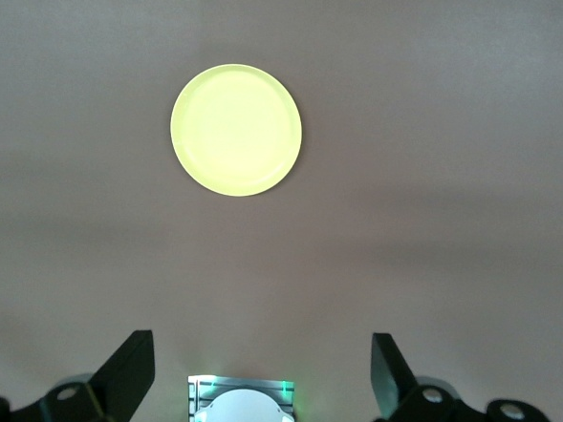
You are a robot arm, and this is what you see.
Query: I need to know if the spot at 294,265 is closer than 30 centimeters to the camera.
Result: No
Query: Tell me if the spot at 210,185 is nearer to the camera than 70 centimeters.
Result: Yes
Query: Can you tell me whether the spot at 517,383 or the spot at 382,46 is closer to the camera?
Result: The spot at 382,46
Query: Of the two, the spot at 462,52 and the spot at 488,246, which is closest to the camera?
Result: The spot at 462,52
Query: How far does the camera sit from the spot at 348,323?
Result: 63.8 centimeters
